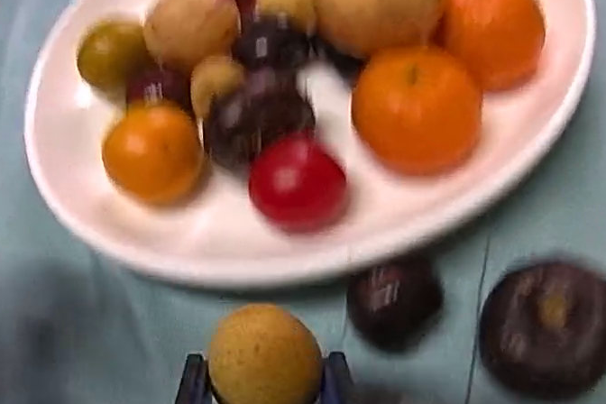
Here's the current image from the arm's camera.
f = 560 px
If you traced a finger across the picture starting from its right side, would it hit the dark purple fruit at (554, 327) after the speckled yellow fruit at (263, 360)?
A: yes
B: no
B
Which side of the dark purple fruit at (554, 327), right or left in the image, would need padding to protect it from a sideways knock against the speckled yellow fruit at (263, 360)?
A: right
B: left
B
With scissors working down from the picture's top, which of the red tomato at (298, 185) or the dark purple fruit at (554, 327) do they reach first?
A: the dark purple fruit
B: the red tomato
B
